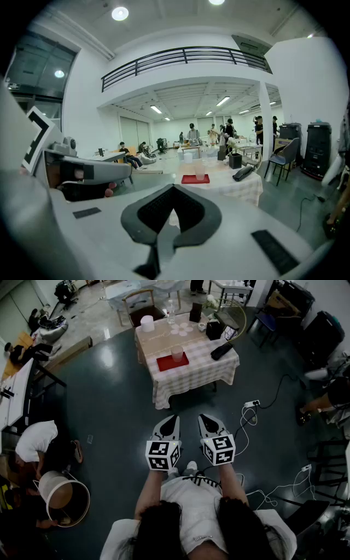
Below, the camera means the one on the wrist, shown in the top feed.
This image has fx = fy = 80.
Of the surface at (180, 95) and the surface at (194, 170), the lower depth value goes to the surface at (194, 170).
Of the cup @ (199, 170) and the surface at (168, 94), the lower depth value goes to the cup @ (199, 170).
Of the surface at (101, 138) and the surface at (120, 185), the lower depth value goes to the surface at (120, 185).
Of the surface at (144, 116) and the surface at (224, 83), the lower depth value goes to the surface at (224, 83).
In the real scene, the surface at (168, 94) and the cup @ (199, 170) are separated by 10 feet, point to point.
